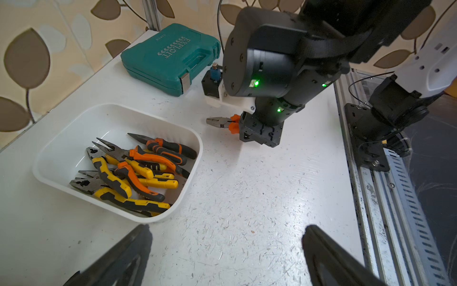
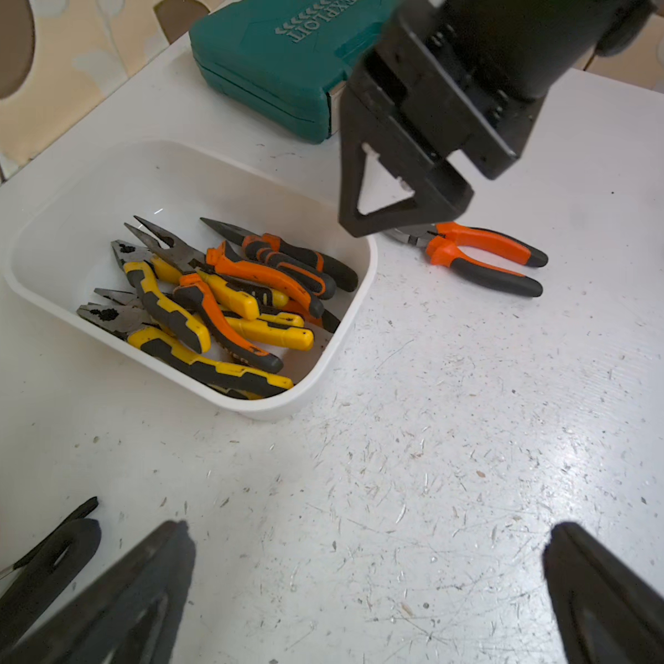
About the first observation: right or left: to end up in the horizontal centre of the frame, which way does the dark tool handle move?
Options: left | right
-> right
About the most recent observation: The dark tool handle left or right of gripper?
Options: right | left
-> right
